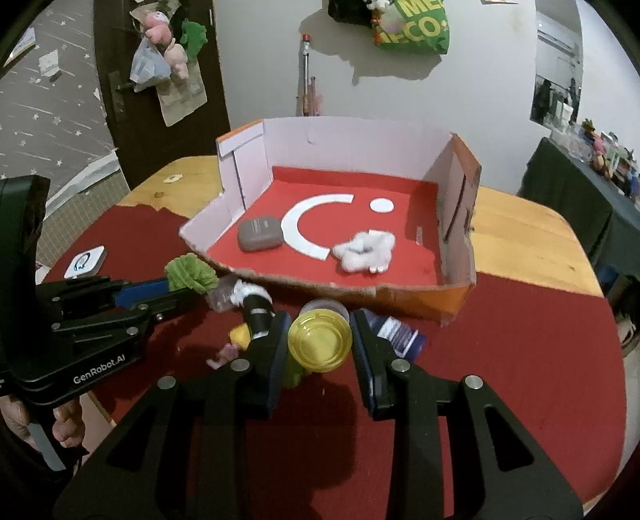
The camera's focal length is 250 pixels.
Seen from the camera, which is farther off, the point at [233, 60] or the point at [517, 323]? -> the point at [233, 60]
Seen from the camera, which is farther off, the point at [267, 126] or the point at [211, 254]? -> the point at [267, 126]
Seen from the camera, which is farther off, the point at [168, 413] or the point at [472, 278]? -> the point at [472, 278]
Would you say the point at [287, 254] sits under 6 inches away from the camera? (yes/no) -> no
